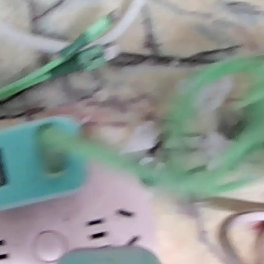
1. Find the depth of the spot at pixel (190, 75). No need to be exact.
Somewhere near 9 in.
2. Give me the depth of the spot at pixel (162, 14). No need to be exact.
That's 9 in.
3. What's the distance from my viewpoint to the spot at pixel (122, 259)? No need to be exact.
I'd say 3 in.
4. how far apart the spot at pixel (219, 108) and the spot at pixel (122, 259)
No need to be exact.
It's about 6 in.
5. Roughly how far is the spot at pixel (162, 14) from the spot at pixel (226, 140) in the actual scene? No need to be exact.
My estimate is 3 in.
6. Please determine how far apart the spot at pixel (195, 167) and the spot at pixel (190, 75) are. No need to be exact.
roughly 2 in
7. For this image, determine the depth of the spot at pixel (226, 140). No need to be exact.
I'd estimate 9 in.
8. quick q: the spot at pixel (219, 108) under 15 in from the cam? Write 1 for yes and 0 for no.
1
